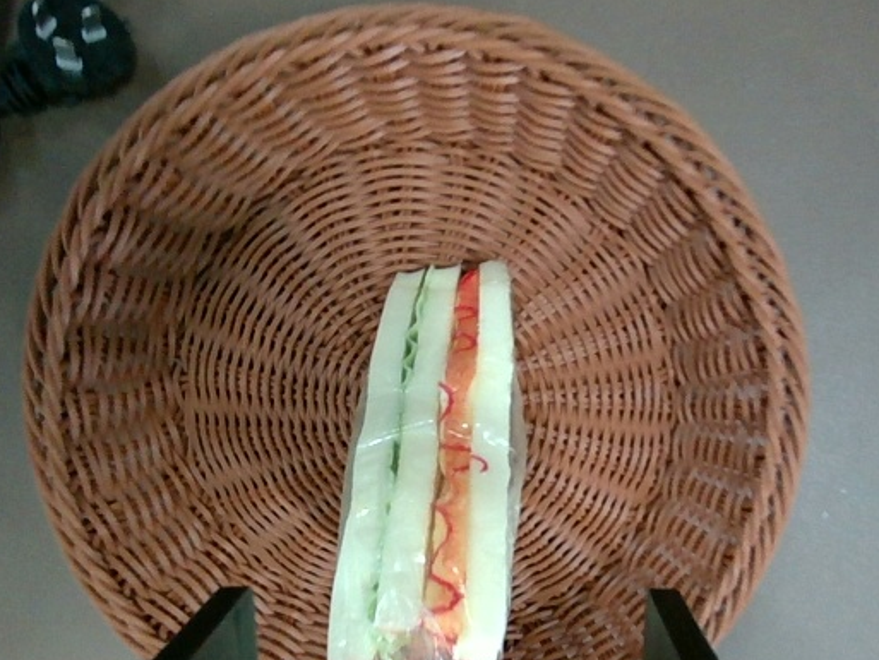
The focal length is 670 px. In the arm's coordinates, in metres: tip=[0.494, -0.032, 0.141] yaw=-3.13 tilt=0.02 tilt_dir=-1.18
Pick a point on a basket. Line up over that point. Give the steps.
Basket: at (156, 311)
Where the gripper would land: (463, 554)
Error right in the picture ≈ -0.130 m
Error up in the picture ≈ 0.070 m
Picture right, in the arm's axes = (cos(yaw), sin(yaw)) = (cos(-3.13), sin(-3.13)) = (-1.000, -0.012)
Picture up, in the arm's axes = (-sin(yaw), cos(yaw)) = (0.012, -1.000)
Move = error right * picture right + error up * picture up = -0.130 * (-1.000, -0.012) + 0.070 * (0.012, -1.000) = (0.131, -0.068) m
New position = tip + move = (0.494, -0.032) + (0.131, -0.068) = (0.625, -0.100) m
Length of the move = sqrt(0.131^2 + (-0.068)^2) = 0.148 m
Lined up to begin with (within 0.02 m)? 0.148 >= 0.02, so no
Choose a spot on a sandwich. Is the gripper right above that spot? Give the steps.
Sandwich: at (430, 513)
Where the gripper would land: (463, 554)
Error right in the picture ≈ -0.010 m
Error up in the picture ≈ 0.010 m
Picture right, in the arm's axes = (cos(yaw), sin(yaw)) = (cos(-3.13), sin(-3.13)) = (-1.000, -0.012)
Picture up, in the arm's axes = (-sin(yaw), cos(yaw)) = (0.012, -1.000)
Move = error right * picture right + error up * picture up = -0.010 * (-1.000, -0.012) + 0.010 * (0.012, -1.000) = (0.010, -0.010) m
New position = tip + move = (0.494, -0.032) + (0.010, -0.010) = (0.504, -0.042) m
Length of the move = sqrt(0.010^2 + (-0.010)^2) = 0.014 m
Lined up (within 0.02 m)? 0.014 < 0.02, so yes
